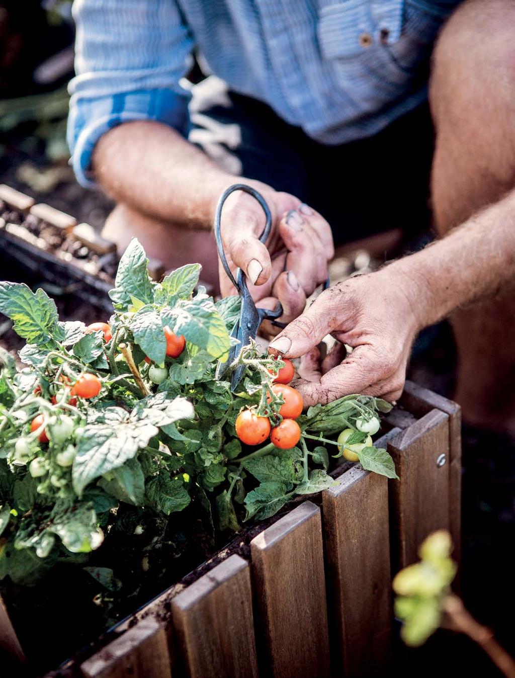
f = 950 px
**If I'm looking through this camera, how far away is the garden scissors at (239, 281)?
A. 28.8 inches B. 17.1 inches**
A

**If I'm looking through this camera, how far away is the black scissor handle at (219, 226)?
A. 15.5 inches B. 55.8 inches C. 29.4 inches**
C

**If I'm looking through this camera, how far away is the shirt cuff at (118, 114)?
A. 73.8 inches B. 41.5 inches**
B

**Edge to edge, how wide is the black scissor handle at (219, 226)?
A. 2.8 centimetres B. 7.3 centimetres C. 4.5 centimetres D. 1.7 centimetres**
C

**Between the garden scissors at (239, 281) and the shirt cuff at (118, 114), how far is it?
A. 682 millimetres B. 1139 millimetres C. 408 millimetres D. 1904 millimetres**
C

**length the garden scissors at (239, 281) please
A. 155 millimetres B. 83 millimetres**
A

